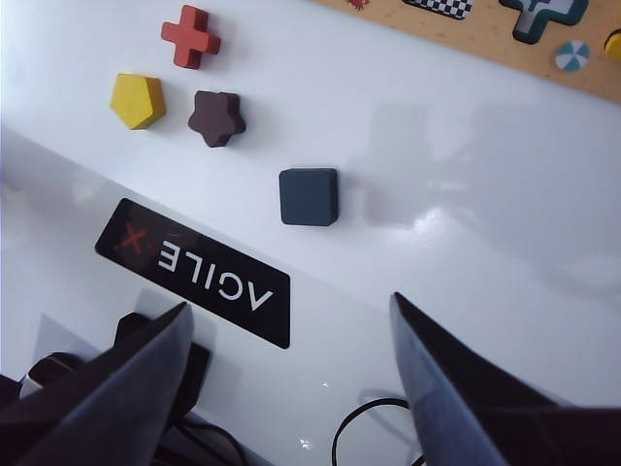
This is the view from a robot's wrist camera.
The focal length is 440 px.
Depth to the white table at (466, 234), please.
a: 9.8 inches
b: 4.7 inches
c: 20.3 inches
a

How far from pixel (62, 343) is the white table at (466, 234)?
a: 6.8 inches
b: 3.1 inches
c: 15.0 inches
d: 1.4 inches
c

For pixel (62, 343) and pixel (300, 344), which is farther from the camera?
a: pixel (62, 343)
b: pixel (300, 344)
a

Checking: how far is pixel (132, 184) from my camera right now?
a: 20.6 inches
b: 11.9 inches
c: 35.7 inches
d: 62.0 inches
b

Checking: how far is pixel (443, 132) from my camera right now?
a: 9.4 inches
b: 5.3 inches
a

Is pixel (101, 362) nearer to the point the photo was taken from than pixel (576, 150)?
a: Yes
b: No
a

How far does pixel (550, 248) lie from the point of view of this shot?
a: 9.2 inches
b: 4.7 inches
a

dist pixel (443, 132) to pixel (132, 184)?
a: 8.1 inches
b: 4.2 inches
a

